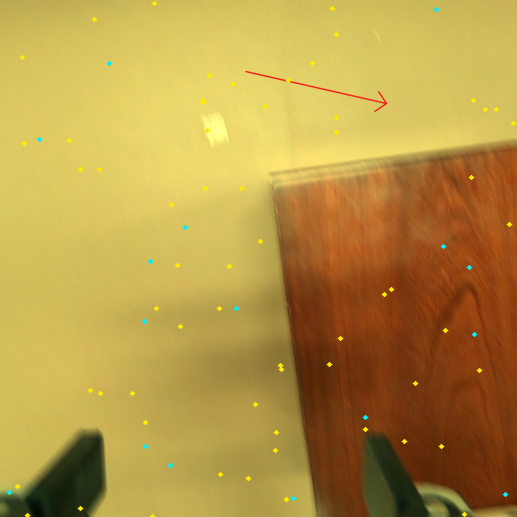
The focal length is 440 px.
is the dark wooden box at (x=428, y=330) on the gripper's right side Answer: Yes.
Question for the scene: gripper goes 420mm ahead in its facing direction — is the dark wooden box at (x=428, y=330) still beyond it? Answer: No.
